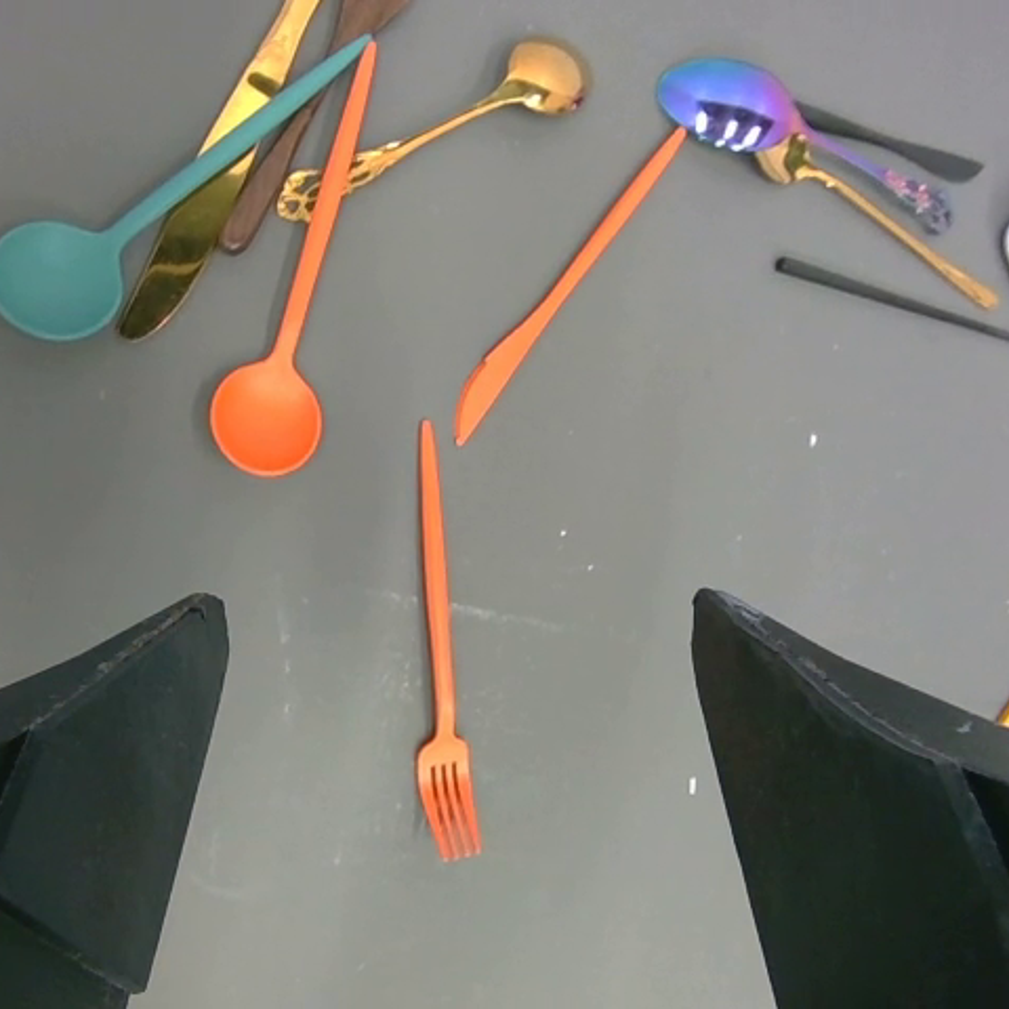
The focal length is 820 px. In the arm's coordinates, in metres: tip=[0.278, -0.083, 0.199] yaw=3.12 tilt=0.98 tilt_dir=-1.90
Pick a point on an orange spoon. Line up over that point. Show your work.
Orange spoon: pixel (263, 404)
Spot straight below the gripper: (267, 575)
Offset right in the picture ≈ -0.003 m
Offset up in the picture ≈ 0.065 m
Picture right, in the arm's axes = (cos(yaw), sin(yaw)) = (cos(3.12), sin(3.12)) = (-1.000, 0.022)
Picture up, in the arm's axes = (-sin(yaw), cos(yaw)) = (-0.022, -1.000)
Move = offset right × picture right + offset up × picture up = -0.003 × (-1.000, 0.022) + 0.065 × (-0.022, -1.000) = (0.002, -0.065) m
New position = tip + move = (0.278, -0.083) + (0.002, -0.065) = (0.280, -0.148) m
Length of the move = √(0.002² + (-0.065)²) = 0.065 m
Lined up already (within 0.02 m)? 0.065 ≥ 0.02, so no
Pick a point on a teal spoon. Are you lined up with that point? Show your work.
Teal spoon: pixel (53, 272)
Spot straight below the gripper: (267, 575)
Offset right in the picture ≈ -0.076 m
Offset up in the picture ≈ 0.105 m
Picture right, in the arm's axes = (cos(yaw), sin(yaw)) = (cos(3.12), sin(3.12)) = (-1.000, 0.022)
Picture up, in the arm's axes = (-sin(yaw), cos(yaw)) = (-0.022, -1.000)
Move = offset right × picture right + offset up × picture up = -0.076 × (-1.000, 0.022) + 0.105 × (-0.022, -1.000) = (0.074, -0.107) m
New position = tip + move = (0.278, -0.083) + (0.074, -0.107) = (0.352, -0.190) m
Length of the move = √(0.074² + (-0.107)²) = 0.130 m
Lined up (within 0.02 m)? 0.130 ≥ 0.02, so no
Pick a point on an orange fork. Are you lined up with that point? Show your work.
Orange fork: pixel (446, 757)
Spot straight below the gripper: (267, 575)
Offset right in the picture ≈ 0.075 m
Offset up in the picture ≈ -0.077 m
Picture right, in the arm's axes = (cos(yaw), sin(yaw)) = (cos(3.12), sin(3.12)) = (-1.000, 0.022)
Picture up, in the arm's axes = (-sin(yaw), cos(yaw)) = (-0.022, -1.000)
Move = offset right × picture right + offset up × picture up = 0.075 × (-1.000, 0.022) + (-0.077) × (-0.022, -1.000) = (-0.073, 0.079) m
New position = tip + move = (0.278, -0.083) + (-0.073, 0.079) = (0.205, -0.004) m
Length of the move = √((-0.073)² + 0.079²) = 0.108 m
Lined up (within 0.02 m)? 0.108 ≥ 0.02, so no
